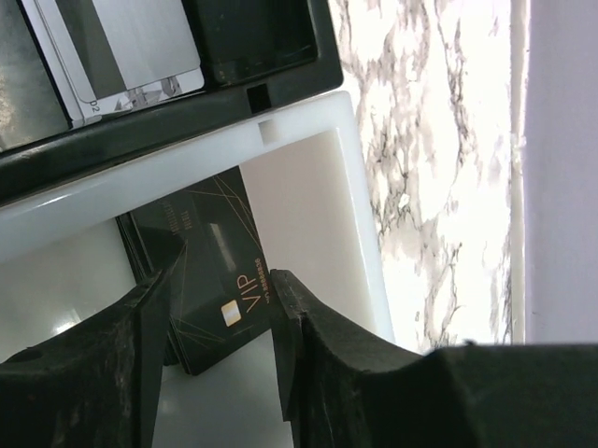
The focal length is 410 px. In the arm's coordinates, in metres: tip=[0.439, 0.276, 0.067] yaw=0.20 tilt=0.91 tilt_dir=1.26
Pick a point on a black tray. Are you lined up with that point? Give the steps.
Black tray: pixel (264, 39)
Spot straight below the gripper: (182, 260)
Gap right in the image ≈ 0.015 m
Gap up in the image ≈ 0.084 m
Image right, in the arm's axes = (cos(yaw), sin(yaw)) = (cos(0.20), sin(0.20)) = (0.980, 0.199)
Image up, in the arm's axes = (-sin(yaw), cos(yaw)) = (-0.199, 0.980)
Move = gap right × image right + gap up × image up = 0.015 × (0.980, 0.199) + 0.084 × (-0.199, 0.980) = (-0.002, 0.085) m
New position = tip + move = (0.439, 0.276) + (-0.002, 0.085) = (0.437, 0.361) m
Length of the move = √((-0.002)² + 0.085²) = 0.085 m
Lined up (within 0.02 m)? 0.085 ≥ 0.02, so no
